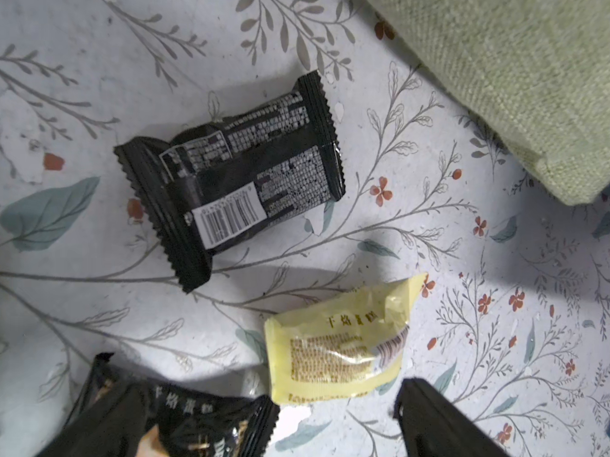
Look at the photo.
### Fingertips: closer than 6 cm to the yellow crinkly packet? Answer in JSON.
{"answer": true}

